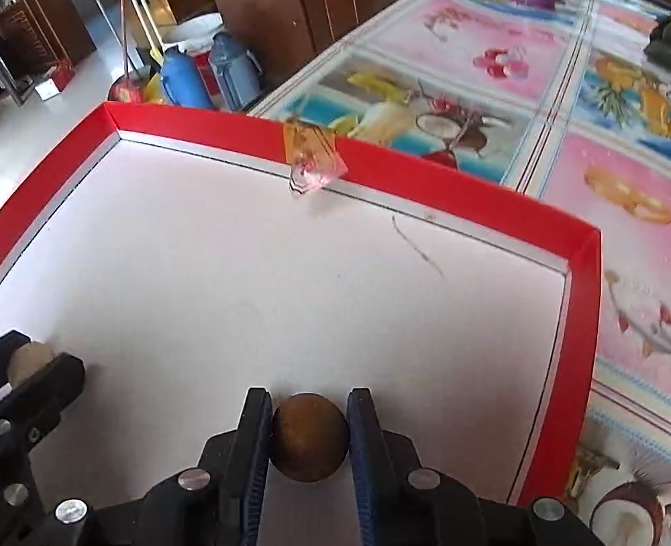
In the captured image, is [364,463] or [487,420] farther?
[487,420]

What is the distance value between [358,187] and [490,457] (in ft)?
0.389

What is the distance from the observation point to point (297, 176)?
0.513 ft

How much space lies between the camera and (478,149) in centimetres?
20.1

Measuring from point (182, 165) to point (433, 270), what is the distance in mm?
136

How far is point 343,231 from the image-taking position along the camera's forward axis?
16.9cm

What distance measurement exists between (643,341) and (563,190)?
0.082 m

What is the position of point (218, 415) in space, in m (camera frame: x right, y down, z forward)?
(-0.039, 0.048, 0.129)

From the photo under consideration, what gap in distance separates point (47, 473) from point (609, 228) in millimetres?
262

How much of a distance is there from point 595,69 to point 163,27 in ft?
6.512

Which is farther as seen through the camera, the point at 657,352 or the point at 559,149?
the point at 559,149

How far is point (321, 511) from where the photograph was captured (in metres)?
0.110

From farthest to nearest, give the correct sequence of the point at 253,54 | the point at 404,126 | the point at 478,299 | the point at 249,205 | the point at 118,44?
the point at 118,44 → the point at 253,54 → the point at 404,126 → the point at 249,205 → the point at 478,299

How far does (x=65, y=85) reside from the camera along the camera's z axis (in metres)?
2.374

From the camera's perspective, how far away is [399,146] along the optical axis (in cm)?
20.5

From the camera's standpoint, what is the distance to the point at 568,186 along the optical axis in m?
0.179

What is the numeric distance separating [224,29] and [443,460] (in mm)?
1722

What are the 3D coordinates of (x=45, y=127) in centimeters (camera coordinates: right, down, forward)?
(-181.1, -95.7, 202.7)

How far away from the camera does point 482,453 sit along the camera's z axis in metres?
0.117

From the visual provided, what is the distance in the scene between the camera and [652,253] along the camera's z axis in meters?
0.151

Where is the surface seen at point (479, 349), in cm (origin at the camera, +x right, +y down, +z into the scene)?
(5.1, 2.6, 13.7)

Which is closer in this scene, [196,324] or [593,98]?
[196,324]

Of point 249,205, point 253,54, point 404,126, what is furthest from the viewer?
point 253,54
